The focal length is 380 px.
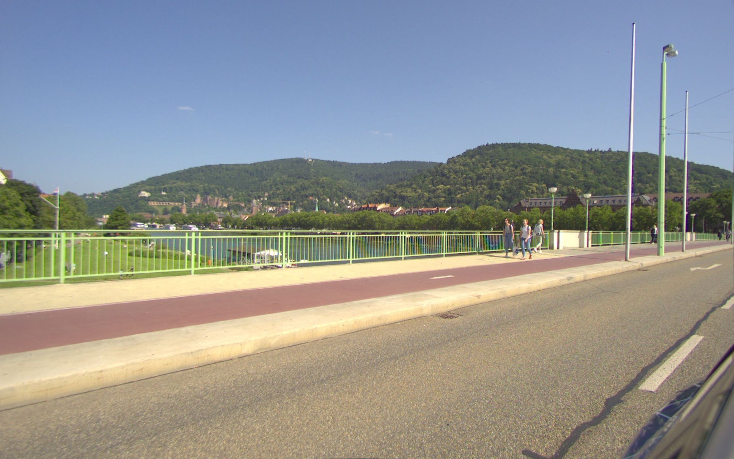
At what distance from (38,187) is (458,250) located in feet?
309

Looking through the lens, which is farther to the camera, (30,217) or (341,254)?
(30,217)

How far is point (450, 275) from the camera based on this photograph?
9883mm

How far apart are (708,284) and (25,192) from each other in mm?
100721

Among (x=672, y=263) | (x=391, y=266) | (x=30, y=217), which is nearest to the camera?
(x=391, y=266)

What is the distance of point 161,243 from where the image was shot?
8.68m

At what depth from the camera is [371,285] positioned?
8145 mm

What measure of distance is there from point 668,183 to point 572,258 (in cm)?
903

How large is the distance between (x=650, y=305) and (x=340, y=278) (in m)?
6.44

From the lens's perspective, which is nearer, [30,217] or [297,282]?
[297,282]

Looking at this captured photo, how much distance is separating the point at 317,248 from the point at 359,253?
5.08 ft

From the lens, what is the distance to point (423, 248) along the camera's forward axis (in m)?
14.6

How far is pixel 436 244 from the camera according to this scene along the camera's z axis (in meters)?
15.1

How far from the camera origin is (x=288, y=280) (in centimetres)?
862

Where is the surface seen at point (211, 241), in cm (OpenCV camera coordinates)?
(-372, 38, 937)

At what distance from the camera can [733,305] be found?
747cm

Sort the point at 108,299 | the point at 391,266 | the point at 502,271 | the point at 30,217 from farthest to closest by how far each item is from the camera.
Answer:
the point at 30,217, the point at 391,266, the point at 502,271, the point at 108,299

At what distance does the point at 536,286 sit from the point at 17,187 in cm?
9826

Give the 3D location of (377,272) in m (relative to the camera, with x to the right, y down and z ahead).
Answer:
(0.41, 1.24, 10.31)

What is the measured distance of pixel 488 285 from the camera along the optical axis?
8602 millimetres

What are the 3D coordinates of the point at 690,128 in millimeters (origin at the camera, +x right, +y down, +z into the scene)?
(20745, -5900, 24006)

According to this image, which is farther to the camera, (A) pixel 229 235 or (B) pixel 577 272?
(B) pixel 577 272

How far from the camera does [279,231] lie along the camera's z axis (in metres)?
10.6
